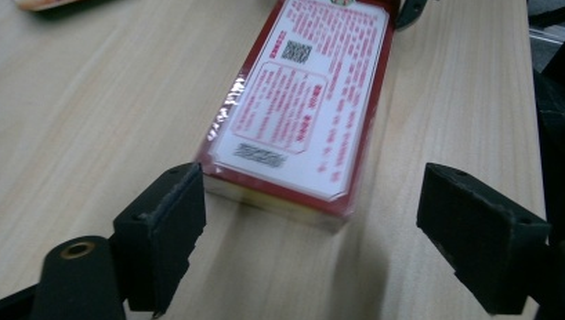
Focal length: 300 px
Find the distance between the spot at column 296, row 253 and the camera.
117mm
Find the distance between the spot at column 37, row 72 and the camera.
151mm
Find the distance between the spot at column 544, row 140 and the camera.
214mm
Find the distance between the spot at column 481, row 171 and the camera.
136mm
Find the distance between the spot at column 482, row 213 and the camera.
70mm
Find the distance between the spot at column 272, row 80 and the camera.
124mm
